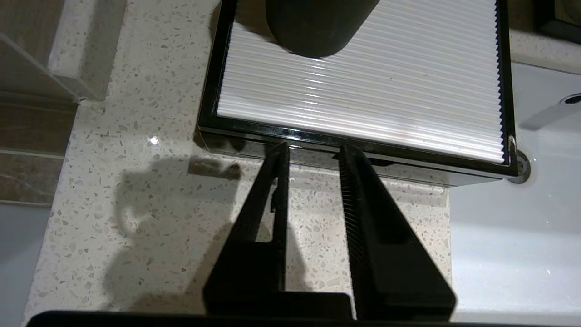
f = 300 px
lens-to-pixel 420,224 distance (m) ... 0.26
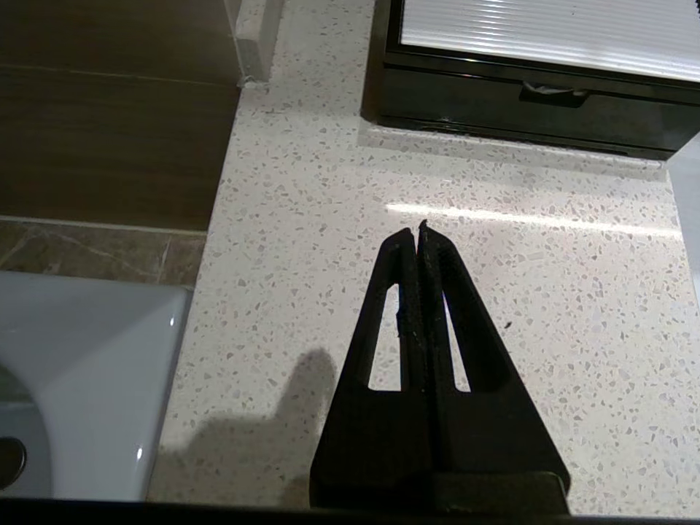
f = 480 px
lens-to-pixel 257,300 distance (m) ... 0.29
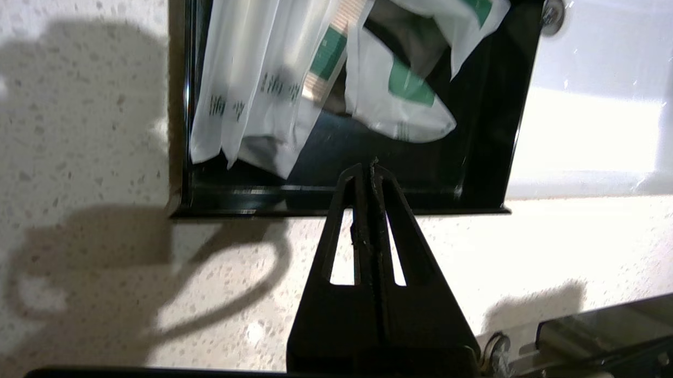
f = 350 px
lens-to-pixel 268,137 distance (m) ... 0.21
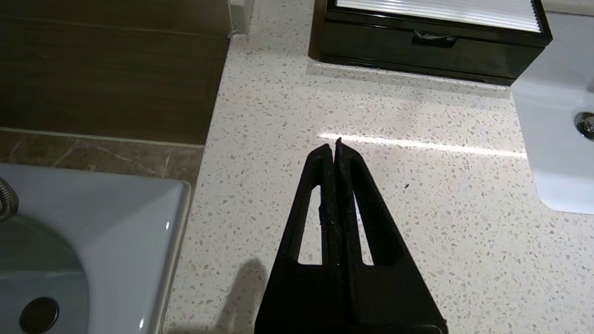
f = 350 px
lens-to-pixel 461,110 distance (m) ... 0.37
